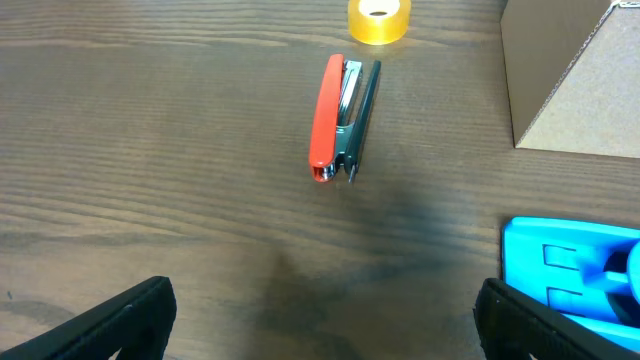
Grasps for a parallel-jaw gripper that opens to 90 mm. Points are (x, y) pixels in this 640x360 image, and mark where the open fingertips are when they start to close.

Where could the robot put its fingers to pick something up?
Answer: [[306, 109], [384, 120]]

